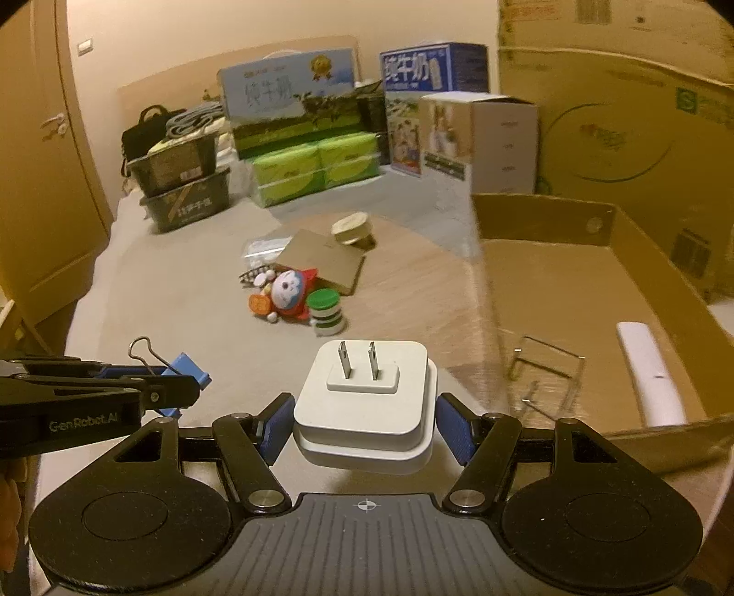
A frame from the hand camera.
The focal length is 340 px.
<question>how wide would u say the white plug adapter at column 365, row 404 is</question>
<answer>Roughly 51 mm</answer>
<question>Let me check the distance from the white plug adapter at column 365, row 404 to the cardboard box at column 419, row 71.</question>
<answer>Roughly 611 mm</answer>
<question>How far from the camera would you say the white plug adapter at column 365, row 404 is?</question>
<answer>Roughly 120 mm</answer>
